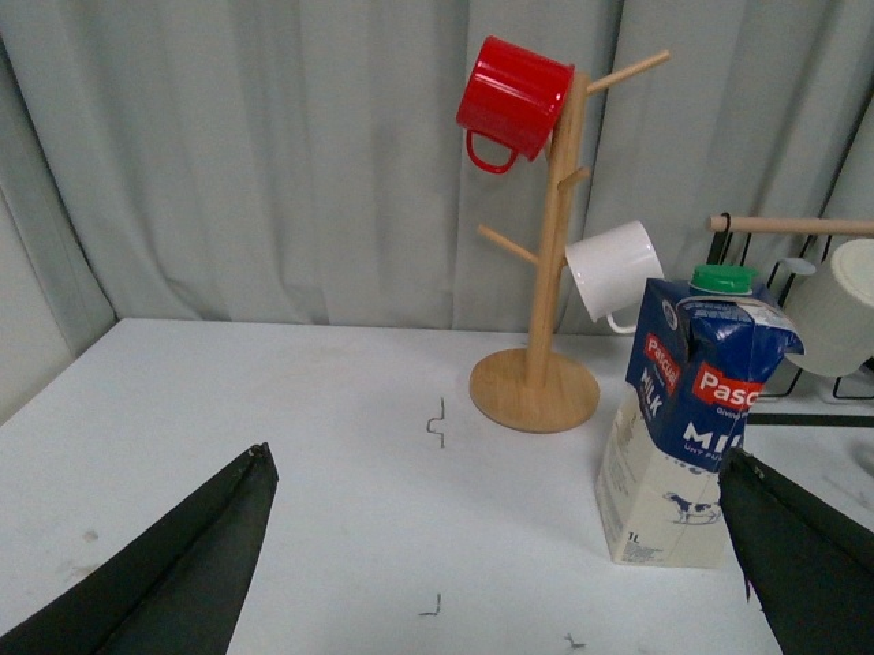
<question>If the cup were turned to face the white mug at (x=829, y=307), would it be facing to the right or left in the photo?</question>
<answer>Right</answer>
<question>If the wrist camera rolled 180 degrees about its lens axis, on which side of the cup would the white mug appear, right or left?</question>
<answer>Left</answer>
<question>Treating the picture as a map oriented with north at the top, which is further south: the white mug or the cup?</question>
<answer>The white mug</answer>
